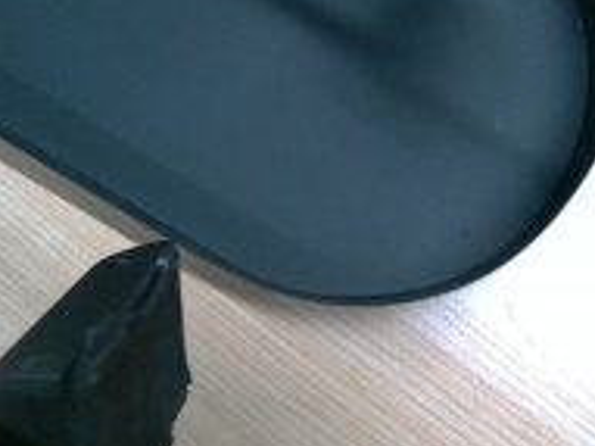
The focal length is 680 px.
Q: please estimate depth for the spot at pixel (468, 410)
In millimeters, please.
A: It's about 205 millimeters away.
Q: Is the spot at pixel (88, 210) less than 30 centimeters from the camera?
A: yes
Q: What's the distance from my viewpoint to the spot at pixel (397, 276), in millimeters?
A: The depth is 210 millimeters.
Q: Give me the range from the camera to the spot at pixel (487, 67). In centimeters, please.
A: About 21.5 centimeters from the camera.
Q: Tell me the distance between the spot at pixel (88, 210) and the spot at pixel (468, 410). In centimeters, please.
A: Estimated: 13.4 centimeters.
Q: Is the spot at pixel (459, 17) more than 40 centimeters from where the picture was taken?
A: no
